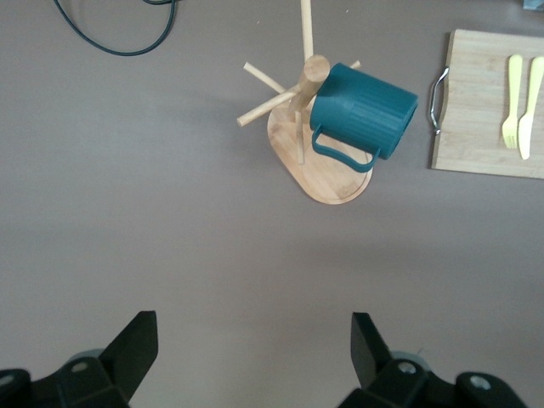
Q: gripper pushed 300 mm where it points... still short of the cup?
A: No.
Q: In the wrist view, how should the gripper be shifted to sit in line with the cup?
A: 102 mm to the right, 148 mm up.
